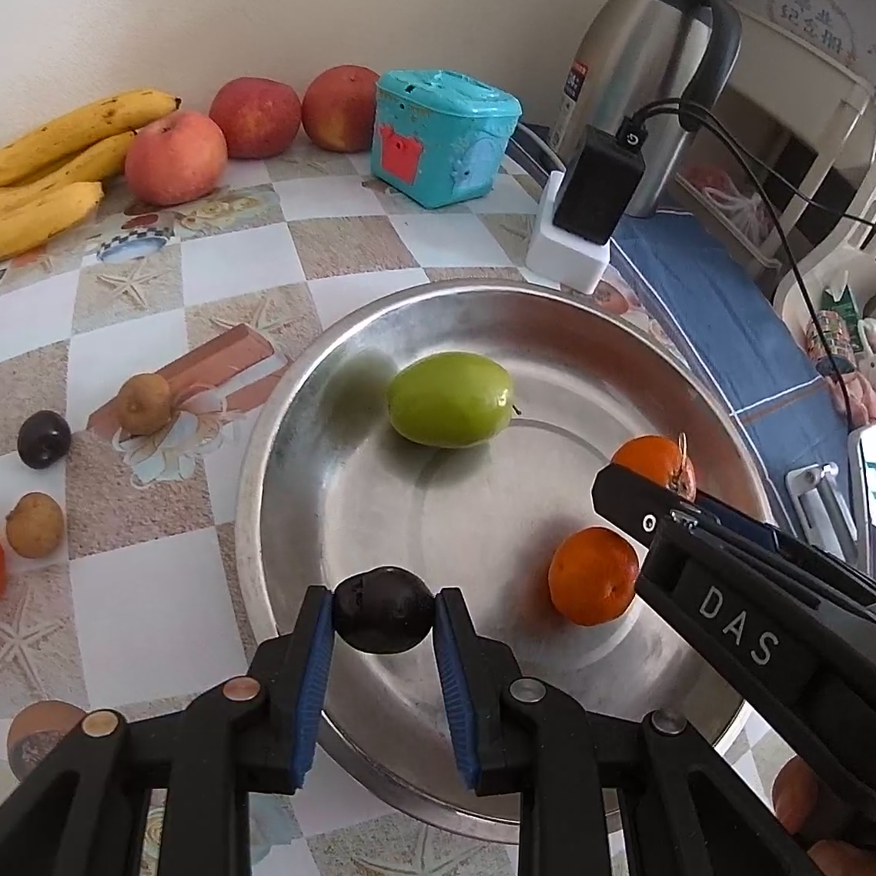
**A robot ignoring depth compares the image sizes of the dark plum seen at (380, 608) and the green fruit seen at (449, 400). Would it underestimate or overestimate the true size of the green fruit seen at (449, 400) relative to the dark plum?**
Underestimate.

**If a depth map placed the dark plum at the distance where the green fruit seen at (449, 400) really is, would the mapped distance for the dark plum be too high or too low?**
Too high.

